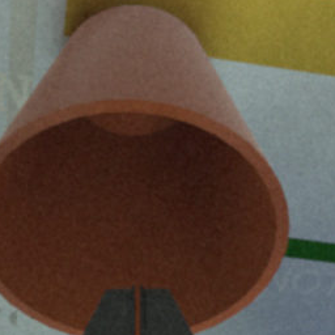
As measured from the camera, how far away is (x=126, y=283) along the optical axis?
0.172 m

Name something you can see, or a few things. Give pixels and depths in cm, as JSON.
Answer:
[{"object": "cup", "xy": [129, 182], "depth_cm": 20.2}]

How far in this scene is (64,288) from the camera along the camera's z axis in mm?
163

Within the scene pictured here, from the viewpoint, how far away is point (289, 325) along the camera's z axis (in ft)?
0.967

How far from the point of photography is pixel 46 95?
0.132 meters
